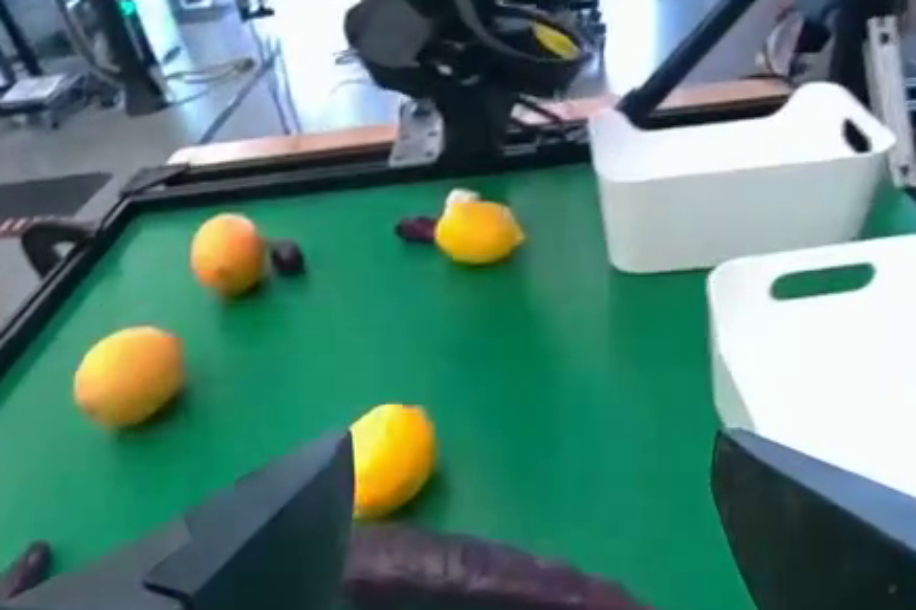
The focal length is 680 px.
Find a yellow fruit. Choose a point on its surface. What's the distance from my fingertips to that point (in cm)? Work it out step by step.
Where the fingertips would meet: at (538, 471), depth ≈ 11.0 cm
Yellow fruit: at (131, 369), depth ≈ 43.3 cm
Forward = object depth - fingertip depth = 43.3 - 11.0 = 32.3 cm
Right of the fingertips ≈ -23.0 cm
Down from the fingertips ≈ -0.8 cm
Total distance = √(forward² + right² + down²) = √(32.3² + (-23.0)² + (-0.8)²) = 39.7 cm
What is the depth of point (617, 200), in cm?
46.8
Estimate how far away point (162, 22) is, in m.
4.291
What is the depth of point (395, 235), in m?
0.601
